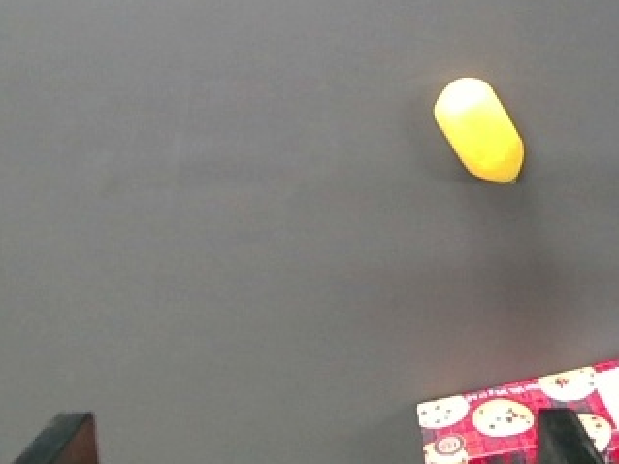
Input: I'd like the distance from the camera to point 596,129. Give it in millimetres. Number only.
Output: 561
Input: I'd like the distance from the camera to point 332,274. Give it in millimetres. Number only.
Output: 611
Input: I'd like the distance from the camera to point 435,296. Give it in millimetres. Number only.
Output: 610
